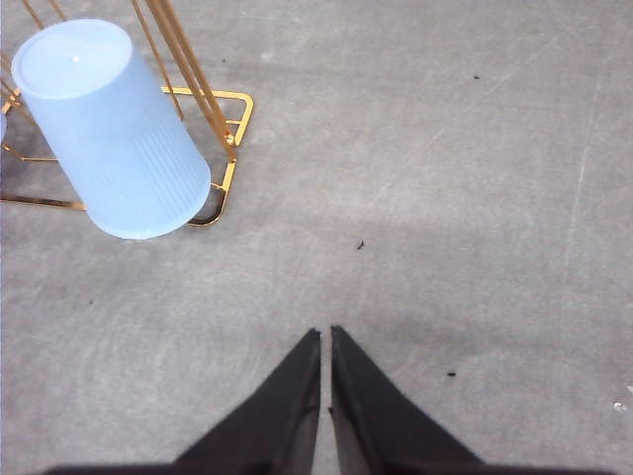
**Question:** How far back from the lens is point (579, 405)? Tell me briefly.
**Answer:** About 26.1cm.

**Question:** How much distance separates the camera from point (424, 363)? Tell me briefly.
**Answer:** 28.0cm from the camera.

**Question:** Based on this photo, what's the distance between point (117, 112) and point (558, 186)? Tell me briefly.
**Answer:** 29.1cm or so.

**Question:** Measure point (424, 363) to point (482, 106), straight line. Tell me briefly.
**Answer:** Straight line: 21.4cm.

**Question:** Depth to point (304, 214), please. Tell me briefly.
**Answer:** Somewhere near 33.6cm.

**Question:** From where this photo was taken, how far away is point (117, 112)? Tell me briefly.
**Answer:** Somewhere near 21.9cm.

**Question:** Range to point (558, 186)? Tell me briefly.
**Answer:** Maybe 32.6cm.

